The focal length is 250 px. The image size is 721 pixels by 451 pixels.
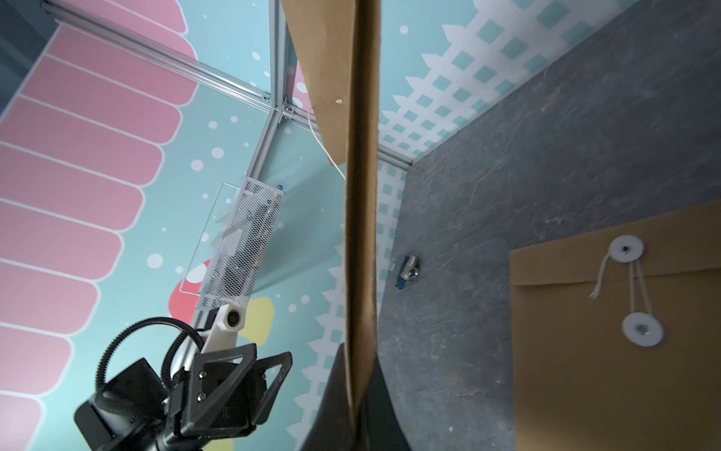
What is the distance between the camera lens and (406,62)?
0.491 metres

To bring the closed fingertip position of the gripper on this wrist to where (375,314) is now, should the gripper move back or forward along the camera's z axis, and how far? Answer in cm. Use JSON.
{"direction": "back", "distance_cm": 2.3}

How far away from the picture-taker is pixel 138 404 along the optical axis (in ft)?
0.953

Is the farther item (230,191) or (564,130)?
(230,191)

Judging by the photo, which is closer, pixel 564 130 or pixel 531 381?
pixel 531 381

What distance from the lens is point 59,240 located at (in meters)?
0.530

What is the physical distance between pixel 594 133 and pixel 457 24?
25.5cm

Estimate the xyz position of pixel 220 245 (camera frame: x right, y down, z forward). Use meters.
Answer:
(-0.254, 0.047, 0.475)

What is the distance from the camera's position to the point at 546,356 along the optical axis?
0.267 m

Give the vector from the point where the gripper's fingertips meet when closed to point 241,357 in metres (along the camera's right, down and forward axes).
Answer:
(-0.125, 0.090, 0.179)

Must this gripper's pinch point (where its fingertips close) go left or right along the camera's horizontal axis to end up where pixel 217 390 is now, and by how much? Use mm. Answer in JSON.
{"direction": "left", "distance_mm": 141}

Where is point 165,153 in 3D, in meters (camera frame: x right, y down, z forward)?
(-0.463, -0.148, 0.616)

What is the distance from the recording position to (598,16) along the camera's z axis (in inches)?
13.45

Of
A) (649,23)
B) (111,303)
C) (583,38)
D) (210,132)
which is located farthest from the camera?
(210,132)

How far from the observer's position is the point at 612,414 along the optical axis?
210 mm

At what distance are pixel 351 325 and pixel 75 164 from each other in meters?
0.803

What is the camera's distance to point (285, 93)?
65.1 centimetres

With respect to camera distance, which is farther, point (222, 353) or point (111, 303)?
point (111, 303)

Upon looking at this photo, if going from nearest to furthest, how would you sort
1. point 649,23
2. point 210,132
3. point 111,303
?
point 649,23
point 111,303
point 210,132

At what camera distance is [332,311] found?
68.6 cm

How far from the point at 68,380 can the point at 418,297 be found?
717 millimetres

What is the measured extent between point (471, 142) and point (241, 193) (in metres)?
0.473

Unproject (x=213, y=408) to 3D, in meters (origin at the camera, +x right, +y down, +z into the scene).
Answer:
(-0.143, 0.179, 0.253)

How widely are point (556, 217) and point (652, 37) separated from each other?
19.4 cm

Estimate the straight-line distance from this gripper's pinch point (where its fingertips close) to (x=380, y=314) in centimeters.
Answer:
59.3

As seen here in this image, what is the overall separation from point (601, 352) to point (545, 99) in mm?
315

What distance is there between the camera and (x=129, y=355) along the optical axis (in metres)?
0.535
